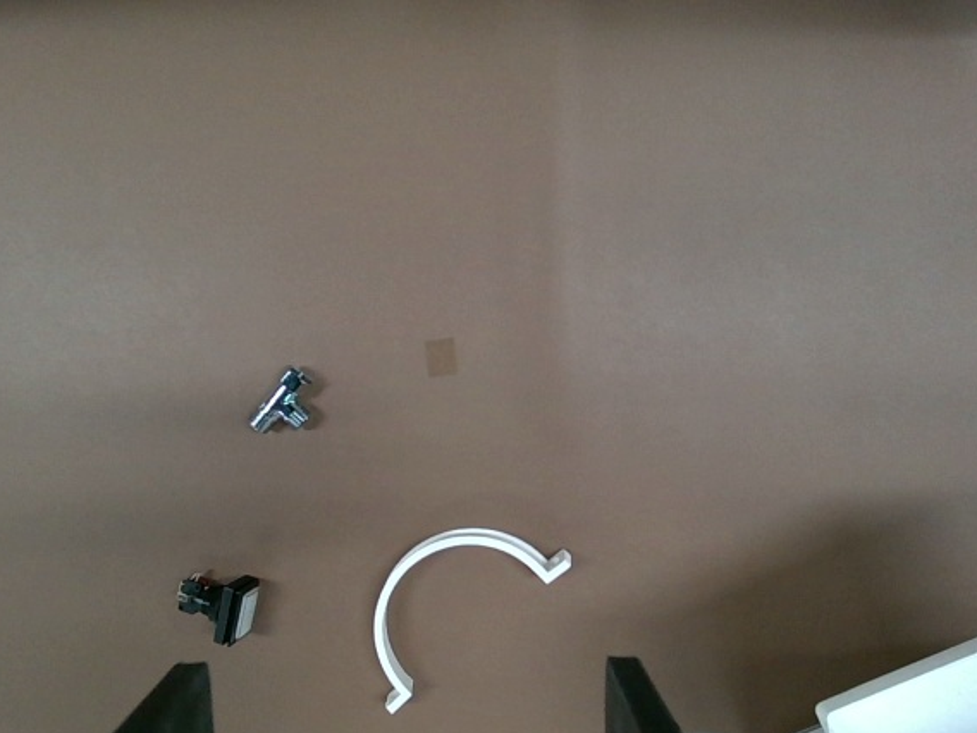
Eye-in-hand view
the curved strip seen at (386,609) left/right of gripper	Left.
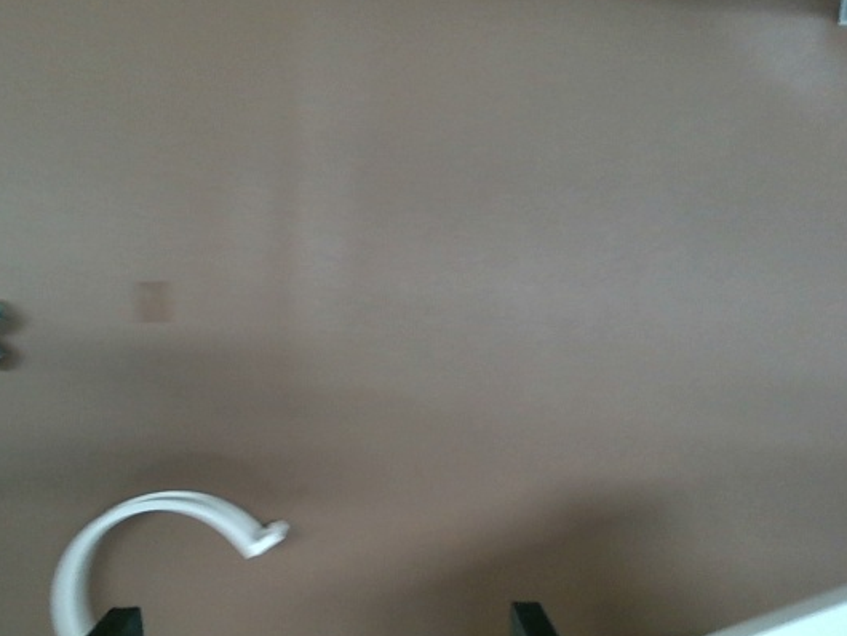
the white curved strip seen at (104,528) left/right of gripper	Left.
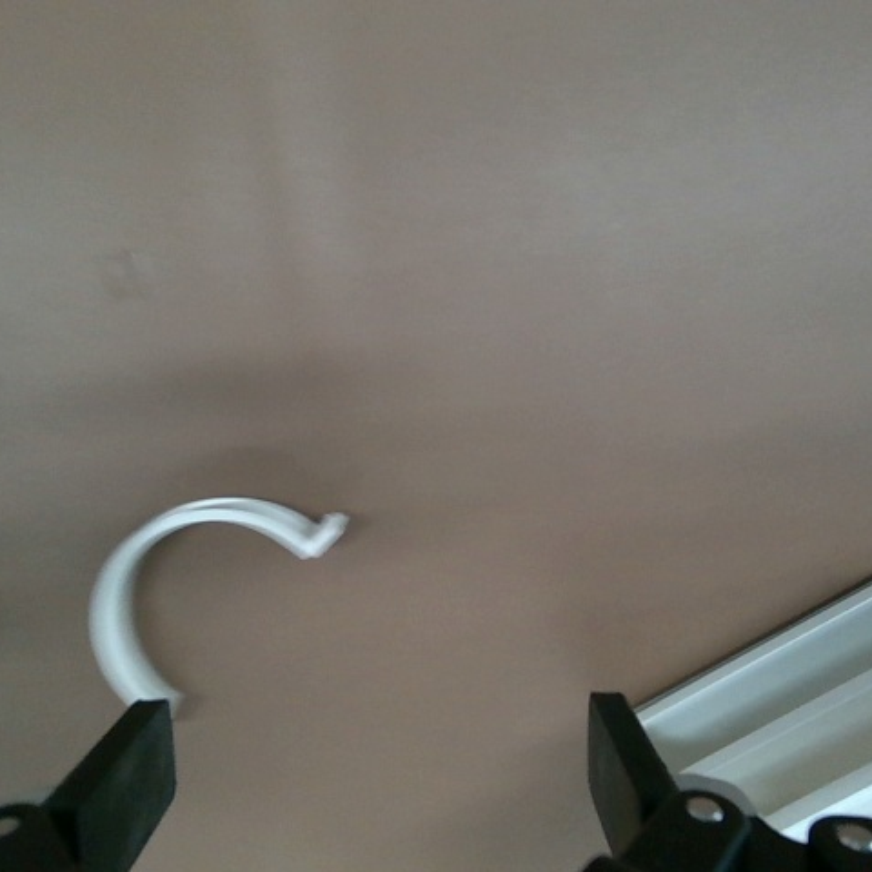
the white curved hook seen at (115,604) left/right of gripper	Left.
